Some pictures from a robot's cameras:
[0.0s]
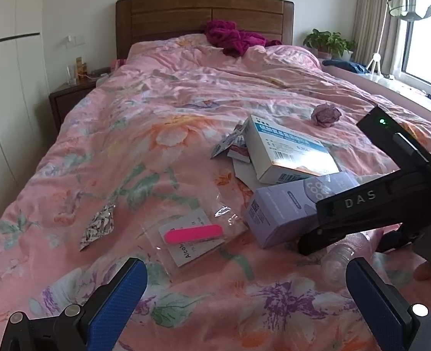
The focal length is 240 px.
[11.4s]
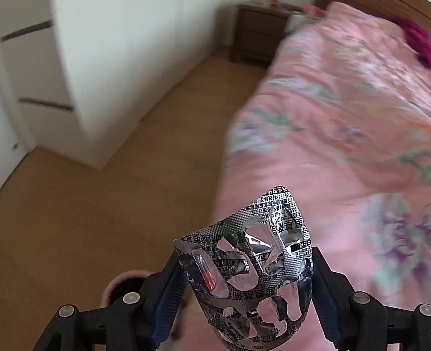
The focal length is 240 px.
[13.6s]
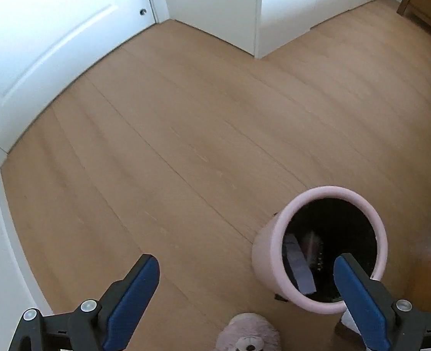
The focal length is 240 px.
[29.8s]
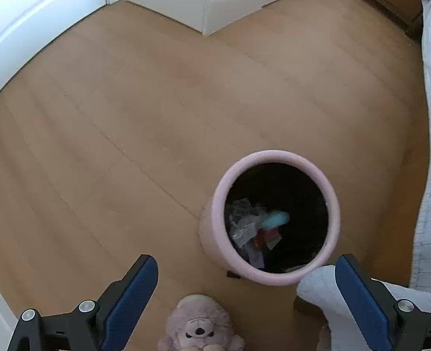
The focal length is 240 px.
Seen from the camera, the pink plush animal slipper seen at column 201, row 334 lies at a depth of 13.8 inches.
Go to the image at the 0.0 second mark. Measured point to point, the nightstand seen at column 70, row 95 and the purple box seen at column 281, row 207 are 64.9 inches apart.
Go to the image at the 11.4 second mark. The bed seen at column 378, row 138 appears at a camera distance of 14.3 inches.
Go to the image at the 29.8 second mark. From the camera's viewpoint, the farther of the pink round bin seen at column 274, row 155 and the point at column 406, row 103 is the point at column 406, row 103.
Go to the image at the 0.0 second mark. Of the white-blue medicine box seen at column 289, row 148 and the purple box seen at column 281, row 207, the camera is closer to the purple box.
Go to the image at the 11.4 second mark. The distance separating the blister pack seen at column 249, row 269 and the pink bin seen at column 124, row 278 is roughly 18.7 inches.
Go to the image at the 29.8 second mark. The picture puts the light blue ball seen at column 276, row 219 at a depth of 15.4 inches.
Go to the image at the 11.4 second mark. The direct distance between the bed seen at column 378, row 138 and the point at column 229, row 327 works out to 16.8 inches.
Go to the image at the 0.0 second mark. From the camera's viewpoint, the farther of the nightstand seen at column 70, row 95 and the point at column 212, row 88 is the nightstand seen at column 70, row 95.
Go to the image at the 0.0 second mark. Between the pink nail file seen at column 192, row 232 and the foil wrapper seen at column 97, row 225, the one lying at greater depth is the foil wrapper.
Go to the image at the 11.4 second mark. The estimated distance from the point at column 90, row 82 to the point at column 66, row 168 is 17.4 inches.
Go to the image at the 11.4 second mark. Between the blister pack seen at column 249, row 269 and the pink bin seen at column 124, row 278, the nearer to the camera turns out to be the blister pack.
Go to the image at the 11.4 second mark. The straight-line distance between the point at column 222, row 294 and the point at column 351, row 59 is 33.9 inches.
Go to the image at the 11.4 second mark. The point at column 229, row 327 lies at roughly 3.6 inches from the camera.
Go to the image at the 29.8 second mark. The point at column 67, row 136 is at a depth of 21.4 inches.
